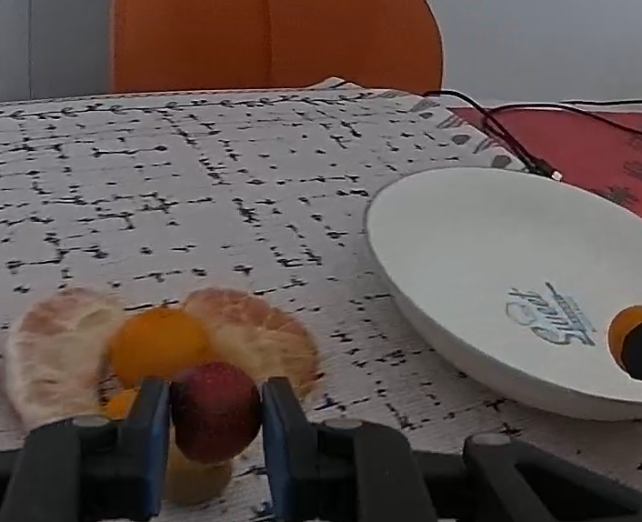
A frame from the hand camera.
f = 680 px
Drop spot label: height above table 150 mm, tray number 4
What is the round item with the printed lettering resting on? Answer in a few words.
The patterned tablecloth
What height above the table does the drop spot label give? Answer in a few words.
150 mm
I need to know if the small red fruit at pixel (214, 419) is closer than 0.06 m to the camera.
nope
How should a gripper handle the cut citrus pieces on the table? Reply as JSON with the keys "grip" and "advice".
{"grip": "gentle", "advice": "Hold lightly by the rind and avoid squeezing the juicy flesh"}
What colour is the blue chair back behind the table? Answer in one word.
Orange
